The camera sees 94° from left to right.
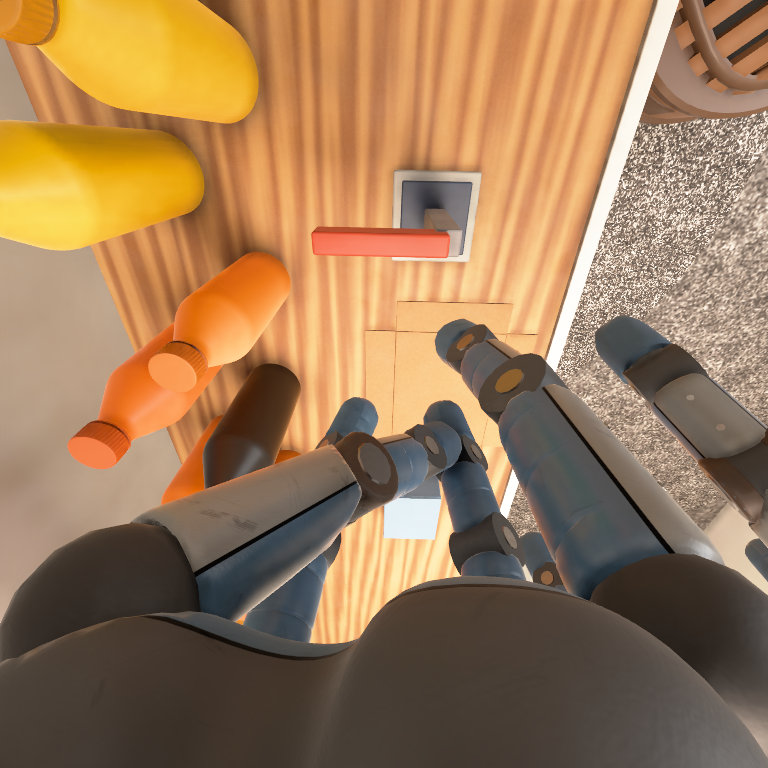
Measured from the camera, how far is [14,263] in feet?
2.03

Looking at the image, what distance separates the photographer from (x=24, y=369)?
64.0 centimetres

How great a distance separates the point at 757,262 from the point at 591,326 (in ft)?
1.86

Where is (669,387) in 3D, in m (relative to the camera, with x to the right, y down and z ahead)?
(0.102, 0.001, 0.127)

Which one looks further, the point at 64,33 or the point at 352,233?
the point at 352,233

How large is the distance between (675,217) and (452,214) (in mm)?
1250

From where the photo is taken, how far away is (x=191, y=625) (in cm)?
4.5

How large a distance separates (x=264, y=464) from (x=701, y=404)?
401mm

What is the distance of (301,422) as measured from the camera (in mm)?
617

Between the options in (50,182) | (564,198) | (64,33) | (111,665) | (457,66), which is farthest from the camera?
(564,198)

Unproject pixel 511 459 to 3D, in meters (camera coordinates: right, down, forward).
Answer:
(0.030, 0.018, 0.085)

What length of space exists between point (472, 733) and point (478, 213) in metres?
0.48

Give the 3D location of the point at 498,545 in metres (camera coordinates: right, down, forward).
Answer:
(0.042, 0.059, 0.131)

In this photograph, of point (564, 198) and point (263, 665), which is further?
point (564, 198)

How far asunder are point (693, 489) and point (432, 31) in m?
2.46

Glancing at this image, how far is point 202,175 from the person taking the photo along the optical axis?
0.41m

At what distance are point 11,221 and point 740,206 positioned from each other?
1.78 metres

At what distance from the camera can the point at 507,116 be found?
37.9cm

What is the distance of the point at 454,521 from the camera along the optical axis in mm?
149

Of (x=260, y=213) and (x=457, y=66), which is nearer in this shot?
(x=457, y=66)

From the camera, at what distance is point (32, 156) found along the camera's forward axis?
0.759ft

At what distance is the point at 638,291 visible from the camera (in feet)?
4.42

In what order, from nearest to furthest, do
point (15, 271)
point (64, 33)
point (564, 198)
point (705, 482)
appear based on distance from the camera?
point (64, 33), point (564, 198), point (15, 271), point (705, 482)
